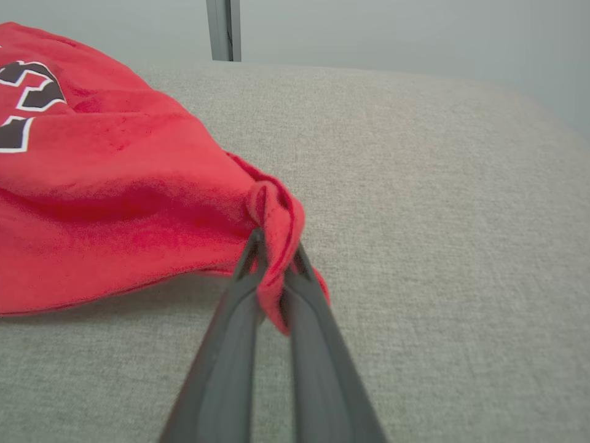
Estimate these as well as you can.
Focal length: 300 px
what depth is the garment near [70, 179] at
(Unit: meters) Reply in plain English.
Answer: The depth of the garment near [70, 179] is 0.13 m.
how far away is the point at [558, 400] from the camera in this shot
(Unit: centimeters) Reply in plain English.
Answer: The point at [558, 400] sits 13 cm from the camera.
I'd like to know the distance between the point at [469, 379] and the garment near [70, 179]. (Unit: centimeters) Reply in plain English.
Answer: The 3D distance between the point at [469, 379] and the garment near [70, 179] comes to 20 cm.
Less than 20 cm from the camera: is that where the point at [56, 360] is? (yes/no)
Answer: yes
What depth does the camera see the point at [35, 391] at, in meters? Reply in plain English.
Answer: The estimated depth of the point at [35, 391] from the camera is 0.11 m.
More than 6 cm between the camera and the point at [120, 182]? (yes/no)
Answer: yes
